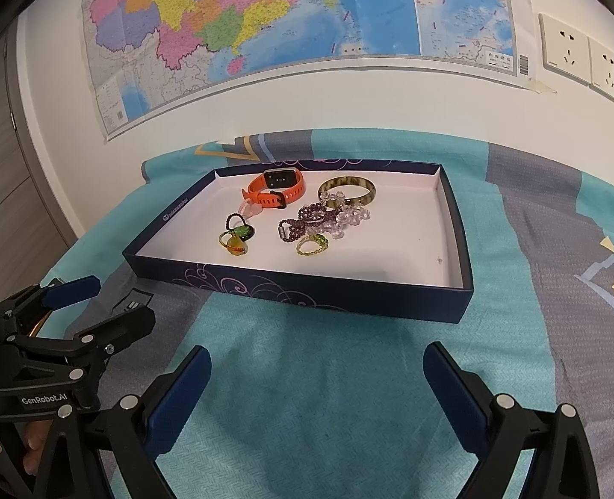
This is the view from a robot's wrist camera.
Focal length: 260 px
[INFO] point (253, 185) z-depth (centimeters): 30.3
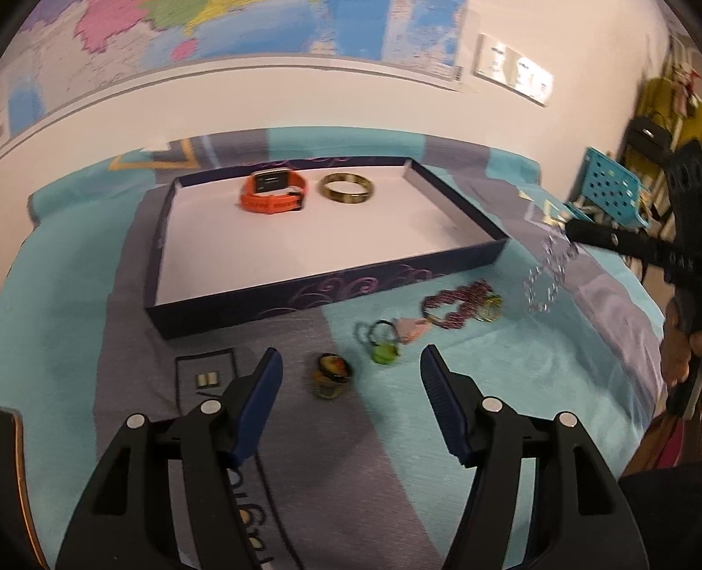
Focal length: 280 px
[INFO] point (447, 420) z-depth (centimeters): 8.0
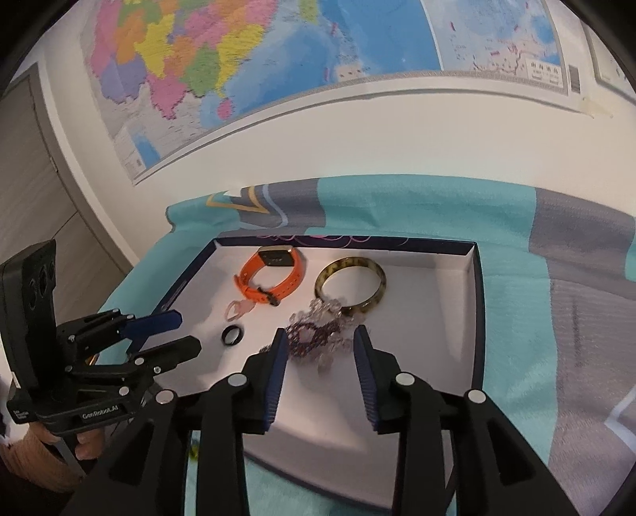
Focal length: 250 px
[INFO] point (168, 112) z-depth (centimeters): 29.9
